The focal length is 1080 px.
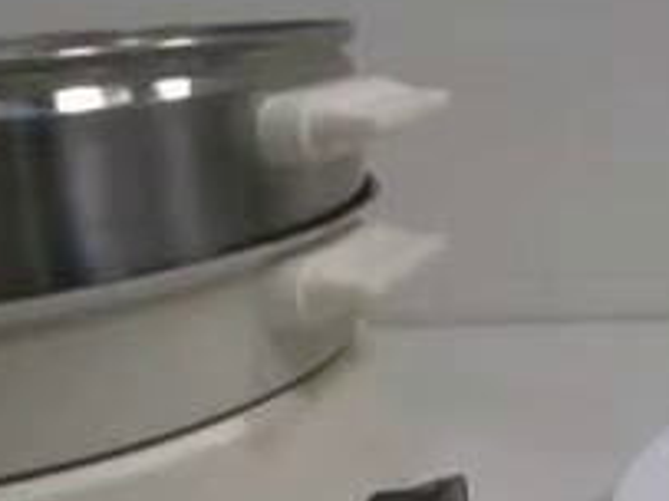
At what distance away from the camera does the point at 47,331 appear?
0.369 meters

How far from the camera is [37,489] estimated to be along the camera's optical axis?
37.7 cm

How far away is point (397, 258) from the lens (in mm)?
426

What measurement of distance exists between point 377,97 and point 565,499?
212 mm

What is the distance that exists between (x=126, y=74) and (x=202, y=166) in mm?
37

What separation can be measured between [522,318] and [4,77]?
0.466 metres

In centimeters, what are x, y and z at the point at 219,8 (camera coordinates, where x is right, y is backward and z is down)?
(-7.2, -77.6, -16.4)

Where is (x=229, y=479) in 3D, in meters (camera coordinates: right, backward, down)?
(-0.034, -0.404, 0.081)

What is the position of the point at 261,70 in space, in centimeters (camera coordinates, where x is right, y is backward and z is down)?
(-2.3, -39.6, -6.3)

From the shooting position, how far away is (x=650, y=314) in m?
0.719

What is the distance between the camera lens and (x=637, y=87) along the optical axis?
2.240 ft

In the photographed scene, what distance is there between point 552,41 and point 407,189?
144 millimetres

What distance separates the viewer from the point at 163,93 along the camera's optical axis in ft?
1.218

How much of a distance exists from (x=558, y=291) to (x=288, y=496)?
364 millimetres

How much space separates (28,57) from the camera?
1.179ft

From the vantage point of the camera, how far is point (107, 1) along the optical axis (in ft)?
2.637

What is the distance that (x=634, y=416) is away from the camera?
1.879 feet
